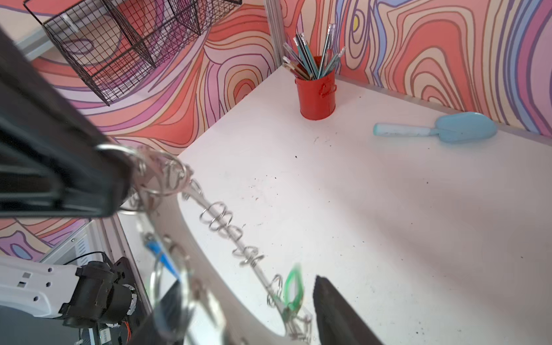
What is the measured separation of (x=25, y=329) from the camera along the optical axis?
0.43m

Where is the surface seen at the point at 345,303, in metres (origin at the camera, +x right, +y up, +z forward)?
(0.023, -0.041, 0.080)

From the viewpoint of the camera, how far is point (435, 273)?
37.5 centimetres

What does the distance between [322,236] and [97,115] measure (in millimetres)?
588

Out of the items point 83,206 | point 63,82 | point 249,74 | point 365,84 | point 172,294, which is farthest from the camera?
point 249,74

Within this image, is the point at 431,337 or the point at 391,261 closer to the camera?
the point at 431,337

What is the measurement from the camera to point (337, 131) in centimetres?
56.6

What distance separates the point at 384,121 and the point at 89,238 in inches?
31.45

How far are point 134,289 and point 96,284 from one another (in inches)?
4.35

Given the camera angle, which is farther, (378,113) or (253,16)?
(253,16)

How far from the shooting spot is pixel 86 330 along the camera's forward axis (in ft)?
1.35

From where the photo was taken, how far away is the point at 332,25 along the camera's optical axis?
1.675 ft

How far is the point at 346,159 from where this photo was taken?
51.6cm

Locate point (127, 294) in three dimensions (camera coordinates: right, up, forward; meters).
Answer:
(-0.290, -0.223, 0.405)

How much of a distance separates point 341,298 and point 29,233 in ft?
2.56

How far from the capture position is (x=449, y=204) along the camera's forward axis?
426 mm

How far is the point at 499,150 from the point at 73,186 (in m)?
0.61

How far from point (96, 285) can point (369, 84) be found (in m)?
0.76

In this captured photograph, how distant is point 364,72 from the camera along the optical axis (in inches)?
25.41

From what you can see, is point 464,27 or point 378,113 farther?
point 378,113

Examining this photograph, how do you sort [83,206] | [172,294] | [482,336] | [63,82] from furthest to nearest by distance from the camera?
[63,82]
[482,336]
[172,294]
[83,206]

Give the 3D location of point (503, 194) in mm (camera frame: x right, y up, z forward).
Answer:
(370, -32, 418)

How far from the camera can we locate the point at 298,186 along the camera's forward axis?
0.50 m
